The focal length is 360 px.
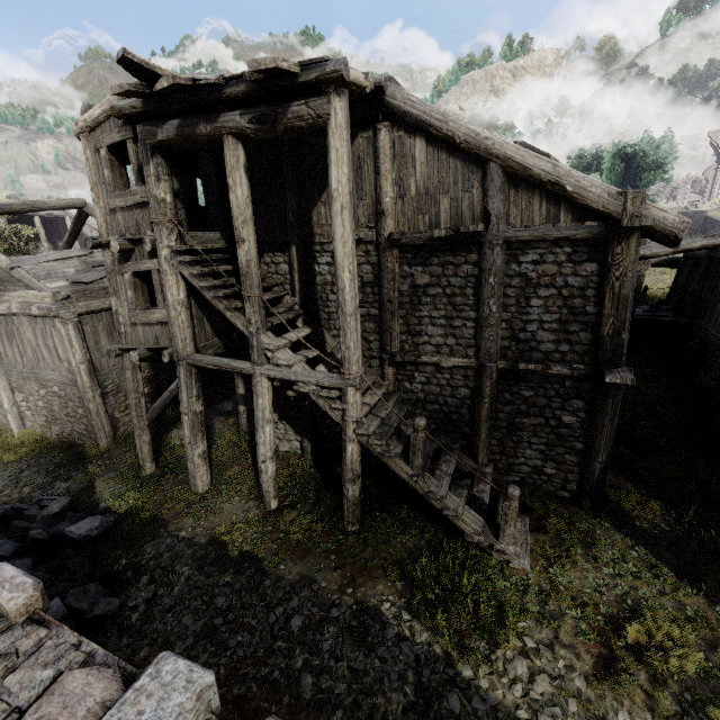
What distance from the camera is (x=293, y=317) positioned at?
9.97m

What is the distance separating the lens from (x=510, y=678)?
565 centimetres

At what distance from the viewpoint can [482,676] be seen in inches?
224

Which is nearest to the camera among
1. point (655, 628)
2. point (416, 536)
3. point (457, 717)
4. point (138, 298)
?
point (457, 717)

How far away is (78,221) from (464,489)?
1966 centimetres

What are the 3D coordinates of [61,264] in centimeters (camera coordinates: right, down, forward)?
(-1076, -342, 1297)

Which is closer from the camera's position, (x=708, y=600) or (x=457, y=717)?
(x=457, y=717)

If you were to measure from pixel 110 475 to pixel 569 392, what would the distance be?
13.5 metres

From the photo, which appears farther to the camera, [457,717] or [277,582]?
[277,582]

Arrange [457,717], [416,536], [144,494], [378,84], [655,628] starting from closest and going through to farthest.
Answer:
[457,717]
[655,628]
[378,84]
[416,536]
[144,494]

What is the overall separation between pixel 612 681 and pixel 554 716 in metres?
1.07

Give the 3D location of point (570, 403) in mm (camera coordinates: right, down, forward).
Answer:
(4742, 974, 8094)

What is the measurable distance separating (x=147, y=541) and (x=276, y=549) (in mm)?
3370

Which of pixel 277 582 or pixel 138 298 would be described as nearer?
pixel 277 582

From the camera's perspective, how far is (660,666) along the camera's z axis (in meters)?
5.59

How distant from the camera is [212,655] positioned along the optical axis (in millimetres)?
6422

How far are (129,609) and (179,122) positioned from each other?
391 inches

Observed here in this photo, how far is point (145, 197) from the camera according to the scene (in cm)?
847

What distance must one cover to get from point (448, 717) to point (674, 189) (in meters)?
94.6

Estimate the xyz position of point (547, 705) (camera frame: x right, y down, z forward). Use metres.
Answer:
(2.76, 5.09, 5.30)

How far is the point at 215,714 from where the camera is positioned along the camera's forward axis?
2488mm

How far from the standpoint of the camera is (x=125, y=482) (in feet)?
36.6

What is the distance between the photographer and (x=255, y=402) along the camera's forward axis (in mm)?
8602
